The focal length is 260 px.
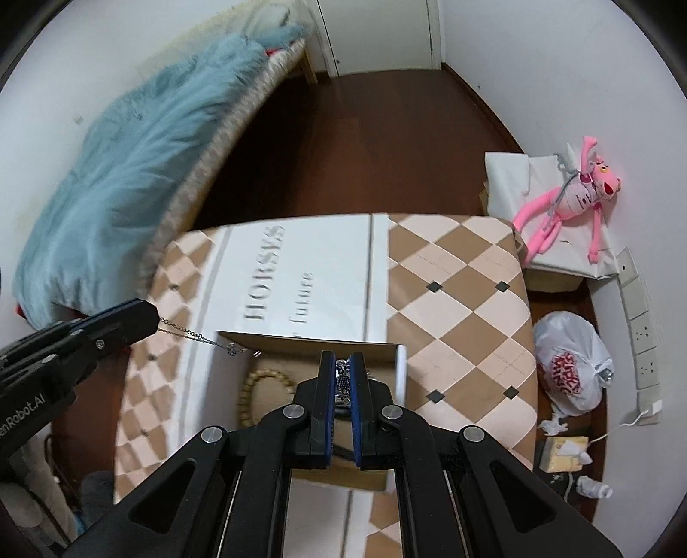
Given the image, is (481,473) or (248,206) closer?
(481,473)

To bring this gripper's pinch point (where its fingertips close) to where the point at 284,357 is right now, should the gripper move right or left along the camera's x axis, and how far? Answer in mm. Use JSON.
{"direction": "left", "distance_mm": 64}

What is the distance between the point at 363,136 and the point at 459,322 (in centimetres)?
118.6

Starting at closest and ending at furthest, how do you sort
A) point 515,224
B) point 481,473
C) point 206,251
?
1. point 481,473
2. point 206,251
3. point 515,224

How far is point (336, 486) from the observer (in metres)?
0.16

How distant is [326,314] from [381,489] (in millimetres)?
193

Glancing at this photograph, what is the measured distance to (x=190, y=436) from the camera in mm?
261

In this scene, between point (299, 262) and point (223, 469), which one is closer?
point (223, 469)

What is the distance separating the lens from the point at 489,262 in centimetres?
28.3

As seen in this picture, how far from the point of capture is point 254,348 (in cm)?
28.0

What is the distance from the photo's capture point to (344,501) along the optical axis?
0.677ft

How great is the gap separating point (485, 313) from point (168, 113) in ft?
2.95

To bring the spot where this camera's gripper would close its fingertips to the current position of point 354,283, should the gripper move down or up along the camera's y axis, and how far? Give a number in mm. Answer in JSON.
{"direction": "up", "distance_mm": 47}

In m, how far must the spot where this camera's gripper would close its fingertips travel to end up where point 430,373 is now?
0.15

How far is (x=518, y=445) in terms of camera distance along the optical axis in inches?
7.51

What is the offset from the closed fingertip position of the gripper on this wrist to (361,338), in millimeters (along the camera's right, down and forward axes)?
(21, 13, 150)

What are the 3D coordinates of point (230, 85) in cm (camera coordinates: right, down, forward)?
(-36.2, -67.8, 61.2)

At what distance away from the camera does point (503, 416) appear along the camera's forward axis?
0.21 m

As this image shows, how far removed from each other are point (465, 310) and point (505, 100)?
4.107 feet

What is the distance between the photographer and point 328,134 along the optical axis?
1.21 metres

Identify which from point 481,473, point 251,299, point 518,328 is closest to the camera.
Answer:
point 481,473

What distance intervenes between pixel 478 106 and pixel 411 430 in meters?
1.76

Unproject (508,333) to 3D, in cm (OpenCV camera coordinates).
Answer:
(18.2, 4.5, 24.5)

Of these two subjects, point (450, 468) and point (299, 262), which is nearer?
point (450, 468)

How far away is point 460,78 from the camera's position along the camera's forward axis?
125.1 centimetres

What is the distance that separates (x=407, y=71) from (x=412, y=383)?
2314mm

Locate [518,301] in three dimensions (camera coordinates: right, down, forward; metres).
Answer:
(0.203, 0.011, 0.255)
